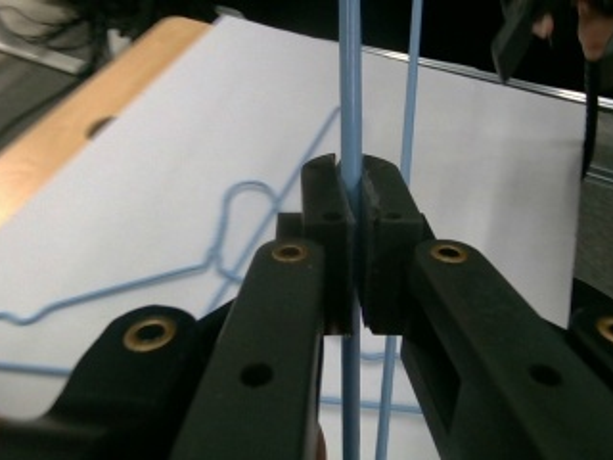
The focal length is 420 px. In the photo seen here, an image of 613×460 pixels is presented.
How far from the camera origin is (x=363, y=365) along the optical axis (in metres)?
0.32

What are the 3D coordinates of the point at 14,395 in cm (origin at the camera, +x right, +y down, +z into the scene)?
(-21.2, 12.0, 30.7)

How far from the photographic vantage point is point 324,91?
1.654 ft

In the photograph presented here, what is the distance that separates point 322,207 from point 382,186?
0.02 metres

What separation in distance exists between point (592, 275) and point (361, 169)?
1200 mm

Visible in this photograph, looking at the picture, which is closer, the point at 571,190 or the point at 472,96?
the point at 571,190

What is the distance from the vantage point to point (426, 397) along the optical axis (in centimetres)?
7.7

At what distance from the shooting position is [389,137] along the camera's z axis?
455 mm

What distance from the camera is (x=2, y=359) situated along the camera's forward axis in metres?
0.32

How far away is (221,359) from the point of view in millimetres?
56

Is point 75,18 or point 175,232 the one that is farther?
point 75,18

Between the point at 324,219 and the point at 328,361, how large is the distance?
9.83 inches

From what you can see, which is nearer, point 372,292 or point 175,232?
point 372,292

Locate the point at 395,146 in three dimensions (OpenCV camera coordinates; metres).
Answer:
(0.097, -0.090, 0.448)

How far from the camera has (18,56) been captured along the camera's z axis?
5.792ft

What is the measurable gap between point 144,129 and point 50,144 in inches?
4.73

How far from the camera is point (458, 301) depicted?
0.218ft

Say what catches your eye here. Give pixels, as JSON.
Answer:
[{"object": "wire", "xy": [351, 115]}]
